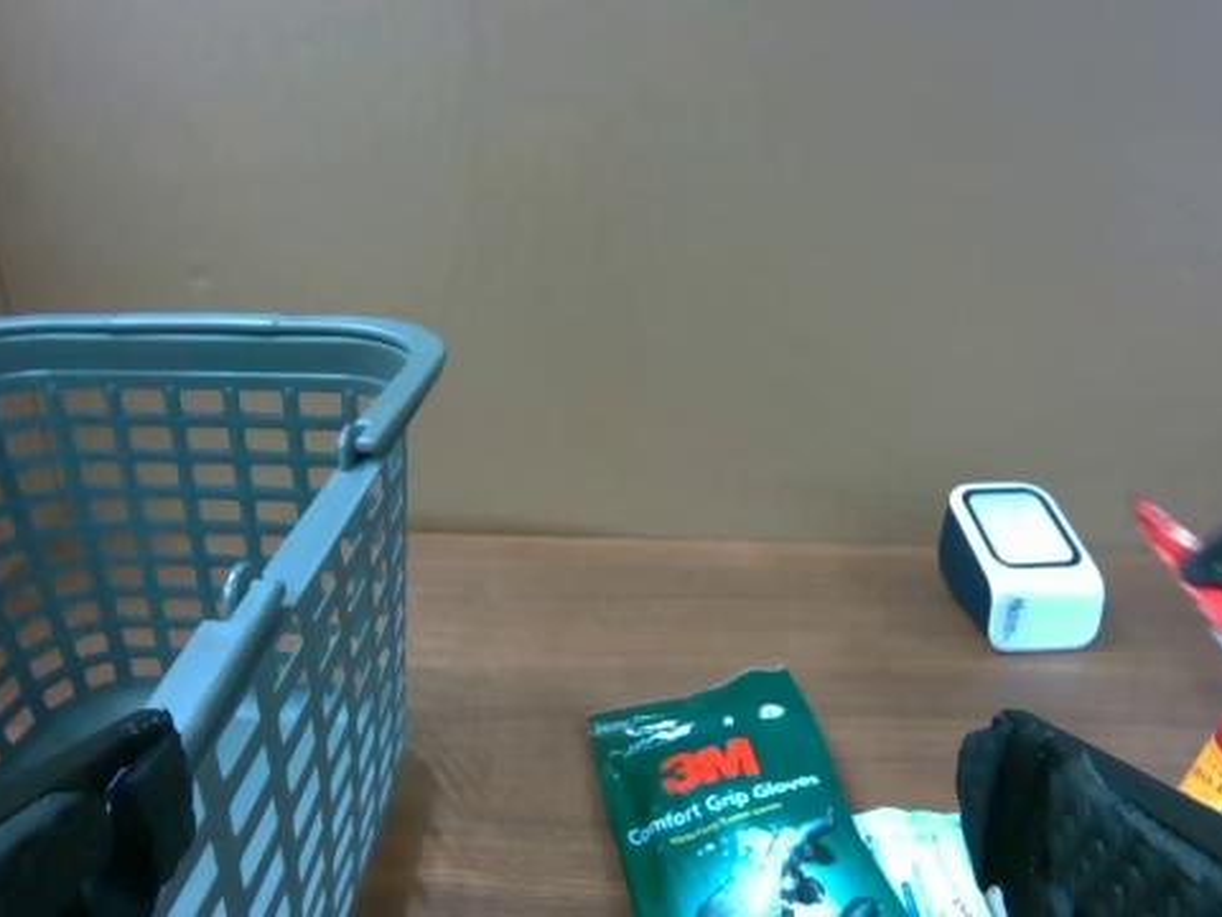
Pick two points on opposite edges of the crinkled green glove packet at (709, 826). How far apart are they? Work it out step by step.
True size ≈ 12.7 cm
Edges: (620, 852), (840, 790)
Size in pixels = √((840 − 620)² + (852 − 790)²) = 229 px
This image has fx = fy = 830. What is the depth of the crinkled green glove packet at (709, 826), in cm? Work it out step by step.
Distance from the camera = focal length × true size ÷ size in pixels = 830 × 12.7 ÷ 229 = 46.0 cm
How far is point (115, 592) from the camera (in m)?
0.524
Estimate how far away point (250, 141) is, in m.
0.662
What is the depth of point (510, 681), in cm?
60.7
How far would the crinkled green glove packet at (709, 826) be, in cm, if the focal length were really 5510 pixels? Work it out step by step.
Distance from the camera = focal length × true size ÷ size in pixels = 5510 × 12.7 ÷ 229 = 305.6 cm
